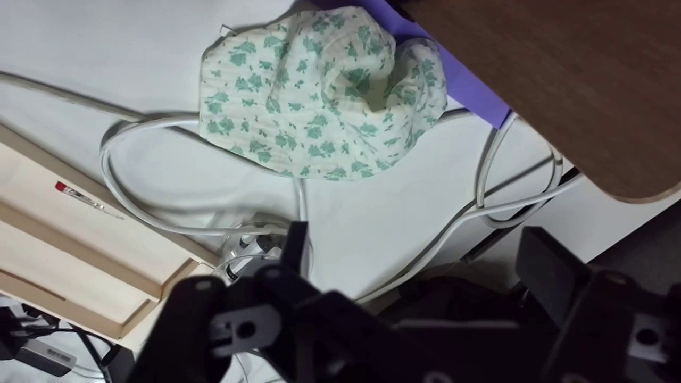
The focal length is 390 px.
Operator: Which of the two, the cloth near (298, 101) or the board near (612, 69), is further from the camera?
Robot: cloth
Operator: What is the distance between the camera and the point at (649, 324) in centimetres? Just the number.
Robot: 11
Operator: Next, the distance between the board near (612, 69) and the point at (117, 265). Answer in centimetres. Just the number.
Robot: 54
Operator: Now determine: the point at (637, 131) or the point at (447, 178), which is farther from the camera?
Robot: point at (447, 178)
